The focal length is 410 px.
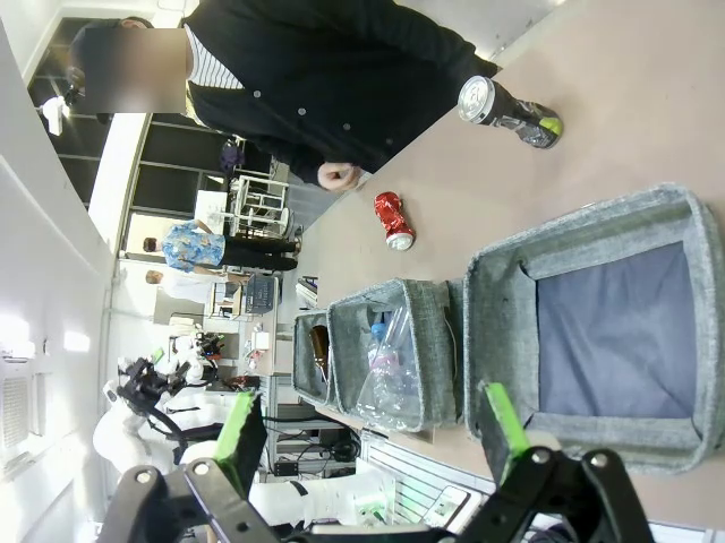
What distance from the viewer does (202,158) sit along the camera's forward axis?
5.481 m

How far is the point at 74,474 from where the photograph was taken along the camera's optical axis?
3016mm

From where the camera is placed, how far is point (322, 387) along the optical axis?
44.03 inches

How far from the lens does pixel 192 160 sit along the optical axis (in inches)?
213.47

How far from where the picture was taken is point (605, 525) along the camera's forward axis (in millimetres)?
70

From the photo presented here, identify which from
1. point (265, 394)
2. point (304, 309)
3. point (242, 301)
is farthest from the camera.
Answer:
point (304, 309)

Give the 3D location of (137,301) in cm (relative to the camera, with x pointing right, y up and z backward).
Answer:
(-302.9, -28.3, -492.4)

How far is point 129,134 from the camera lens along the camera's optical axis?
4.908m

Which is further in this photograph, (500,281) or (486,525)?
(500,281)

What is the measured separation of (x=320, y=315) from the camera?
3.535 ft

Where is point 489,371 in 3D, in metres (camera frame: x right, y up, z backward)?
(0.150, -0.108, -0.461)

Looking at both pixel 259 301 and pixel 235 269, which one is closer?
pixel 259 301

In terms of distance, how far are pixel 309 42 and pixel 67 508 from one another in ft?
13.993

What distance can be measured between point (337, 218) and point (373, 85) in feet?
1.532

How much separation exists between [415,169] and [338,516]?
0.859 meters

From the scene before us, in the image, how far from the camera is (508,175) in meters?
0.535

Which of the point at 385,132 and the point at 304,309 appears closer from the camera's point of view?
the point at 385,132

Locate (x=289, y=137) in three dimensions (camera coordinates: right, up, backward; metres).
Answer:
(-0.165, 0.321, -0.871)

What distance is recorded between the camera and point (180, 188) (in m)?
5.344

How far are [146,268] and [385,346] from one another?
5.026 m

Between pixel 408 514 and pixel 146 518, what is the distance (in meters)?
0.971

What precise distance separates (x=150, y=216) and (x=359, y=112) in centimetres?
528.4

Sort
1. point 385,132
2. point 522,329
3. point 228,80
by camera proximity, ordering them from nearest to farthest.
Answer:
point 522,329 → point 228,80 → point 385,132
